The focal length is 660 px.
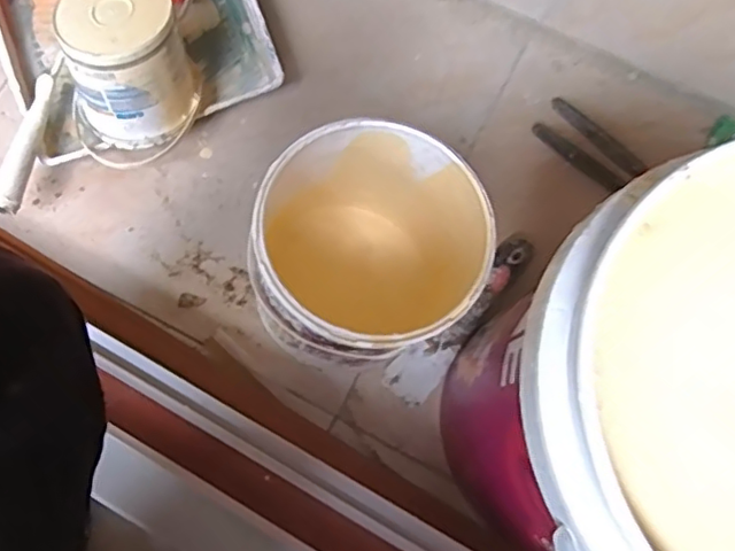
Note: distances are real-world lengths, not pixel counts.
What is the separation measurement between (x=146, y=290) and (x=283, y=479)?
237mm

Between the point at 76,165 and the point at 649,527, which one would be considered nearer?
the point at 649,527

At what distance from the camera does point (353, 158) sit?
0.583m

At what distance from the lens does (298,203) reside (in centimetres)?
67.4

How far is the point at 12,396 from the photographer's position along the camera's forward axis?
28.5cm

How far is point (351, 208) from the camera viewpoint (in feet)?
2.201

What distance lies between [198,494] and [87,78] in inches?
14.87

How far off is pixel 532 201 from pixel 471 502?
31.4 centimetres

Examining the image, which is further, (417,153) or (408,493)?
(408,493)

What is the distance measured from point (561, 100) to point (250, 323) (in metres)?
0.420

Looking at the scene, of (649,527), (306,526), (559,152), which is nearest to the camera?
(649,527)

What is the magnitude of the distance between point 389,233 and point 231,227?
0.162 metres

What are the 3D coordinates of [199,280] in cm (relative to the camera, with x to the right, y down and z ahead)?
(-17.6, 0.6, 65.4)

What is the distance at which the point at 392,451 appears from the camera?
64.1 cm

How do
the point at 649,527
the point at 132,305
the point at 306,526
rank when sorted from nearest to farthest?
the point at 649,527, the point at 306,526, the point at 132,305

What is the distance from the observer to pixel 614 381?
0.395 metres

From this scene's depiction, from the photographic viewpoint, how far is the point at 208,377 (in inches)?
25.04

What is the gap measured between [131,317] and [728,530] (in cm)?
49.2

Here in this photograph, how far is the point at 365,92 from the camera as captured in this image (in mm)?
736

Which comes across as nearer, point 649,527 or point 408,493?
point 649,527

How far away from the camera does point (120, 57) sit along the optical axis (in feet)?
1.736

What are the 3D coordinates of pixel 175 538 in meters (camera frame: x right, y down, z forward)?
(-0.170, 0.231, 0.548)

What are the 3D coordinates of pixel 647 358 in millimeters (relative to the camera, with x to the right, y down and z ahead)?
(148, 47, 397)
